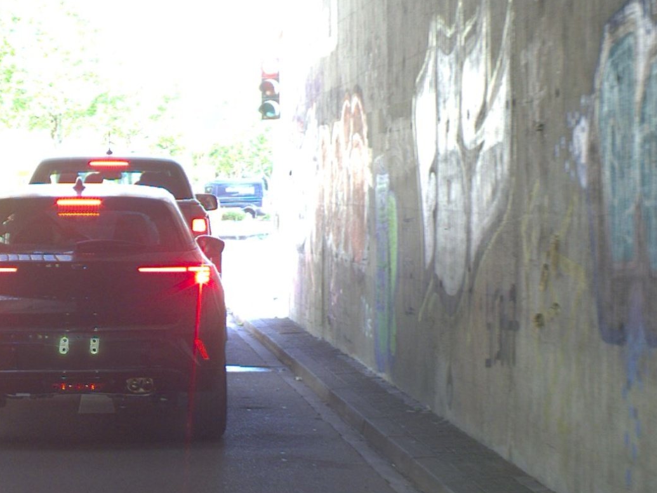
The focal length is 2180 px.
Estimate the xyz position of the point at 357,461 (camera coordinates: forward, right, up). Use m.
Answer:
(12.23, 0.16, -1.20)

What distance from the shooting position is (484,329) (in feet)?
40.9

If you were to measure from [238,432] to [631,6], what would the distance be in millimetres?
4866

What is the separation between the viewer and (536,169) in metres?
10.9

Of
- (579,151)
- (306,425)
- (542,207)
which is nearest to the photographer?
(579,151)

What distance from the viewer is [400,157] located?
16070 mm

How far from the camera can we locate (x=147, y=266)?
12681 millimetres

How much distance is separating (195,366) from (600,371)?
11.8 ft

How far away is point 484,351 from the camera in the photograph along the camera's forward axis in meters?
12.4

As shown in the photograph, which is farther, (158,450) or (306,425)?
(306,425)

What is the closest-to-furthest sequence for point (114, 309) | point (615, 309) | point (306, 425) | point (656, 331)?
point (656, 331), point (615, 309), point (114, 309), point (306, 425)

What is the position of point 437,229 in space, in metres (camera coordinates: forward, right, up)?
(14.33, 0.72, 0.12)

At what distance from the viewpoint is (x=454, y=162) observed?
13.7 meters

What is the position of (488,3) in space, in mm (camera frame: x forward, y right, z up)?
(12343, 908, 1368)

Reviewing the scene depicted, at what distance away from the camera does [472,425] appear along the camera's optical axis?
509 inches

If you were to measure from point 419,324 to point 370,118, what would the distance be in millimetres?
3312

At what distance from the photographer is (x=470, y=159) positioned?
12.9 m

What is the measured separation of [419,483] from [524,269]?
1262 millimetres

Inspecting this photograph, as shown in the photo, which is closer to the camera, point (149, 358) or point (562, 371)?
point (562, 371)

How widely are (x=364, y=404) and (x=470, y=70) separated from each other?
2.83 metres

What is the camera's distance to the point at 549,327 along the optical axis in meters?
10.6

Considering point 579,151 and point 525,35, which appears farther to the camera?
point 525,35

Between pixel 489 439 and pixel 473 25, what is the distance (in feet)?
7.95
